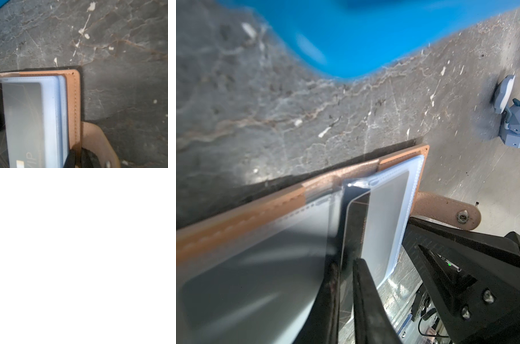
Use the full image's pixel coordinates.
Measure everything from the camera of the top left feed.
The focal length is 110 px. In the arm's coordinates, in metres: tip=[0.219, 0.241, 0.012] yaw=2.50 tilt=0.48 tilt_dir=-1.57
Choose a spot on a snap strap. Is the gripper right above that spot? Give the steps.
Snap strap: pixel (99, 139)
Spot straight below the gripper: (77, 154)
Offset right in the image ≈ 0.019 m
Offset up in the image ≈ 0.014 m
Image right, in the arm's axes = (cos(yaw), sin(yaw)) = (cos(2.50), sin(2.50)) = (-0.801, 0.598)
Image up, in the arm's axes = (-sin(yaw), cos(yaw)) = (-0.598, -0.801)
Move = offset right × image right + offset up × image up = 0.019 × (-0.801, 0.598) + 0.014 × (-0.598, -0.801) = (-0.024, 0.000) m
Target = tip + move = (0.219, 0.241) + (-0.024, 0.000) = (0.195, 0.241) m
Length of the move = √((-0.024)² + 0.000²) = 0.024 m
Lined up (within 0.02 m)? 0.024 ≥ 0.02, so no
